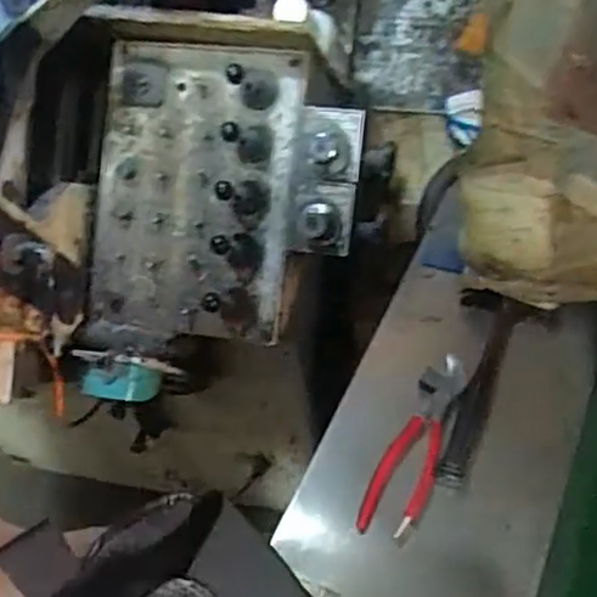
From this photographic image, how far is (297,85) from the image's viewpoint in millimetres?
860

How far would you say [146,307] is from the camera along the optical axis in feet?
2.986

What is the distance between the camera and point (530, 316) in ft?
2.476

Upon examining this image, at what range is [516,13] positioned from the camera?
238 mm

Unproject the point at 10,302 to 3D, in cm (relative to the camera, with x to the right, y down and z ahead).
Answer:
(-29.7, 0.4, 77.1)

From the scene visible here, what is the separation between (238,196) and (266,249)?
0.071 meters

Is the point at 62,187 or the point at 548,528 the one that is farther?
the point at 62,187

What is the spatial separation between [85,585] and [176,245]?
66.6cm

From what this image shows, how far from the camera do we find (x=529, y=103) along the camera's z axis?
260mm

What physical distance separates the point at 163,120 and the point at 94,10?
0.138 m

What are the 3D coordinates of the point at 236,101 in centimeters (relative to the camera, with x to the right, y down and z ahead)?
(-7.3, -23.3, 88.1)

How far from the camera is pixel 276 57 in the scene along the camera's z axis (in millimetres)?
879

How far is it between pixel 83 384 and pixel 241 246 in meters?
0.235

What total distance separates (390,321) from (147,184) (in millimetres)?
347

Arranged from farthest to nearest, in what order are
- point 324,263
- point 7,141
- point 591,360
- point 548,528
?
1. point 324,263
2. point 7,141
3. point 591,360
4. point 548,528

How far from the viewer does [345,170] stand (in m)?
0.843

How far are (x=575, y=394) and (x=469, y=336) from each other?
0.121 metres

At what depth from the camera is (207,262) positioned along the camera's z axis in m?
0.873

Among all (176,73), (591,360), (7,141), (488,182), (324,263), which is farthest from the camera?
(324,263)

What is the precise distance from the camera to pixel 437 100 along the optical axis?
3.499ft

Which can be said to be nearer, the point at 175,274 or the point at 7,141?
the point at 7,141

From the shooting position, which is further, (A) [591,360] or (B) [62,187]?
(B) [62,187]

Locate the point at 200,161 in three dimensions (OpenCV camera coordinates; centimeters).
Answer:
(-11.7, -16.3, 88.4)
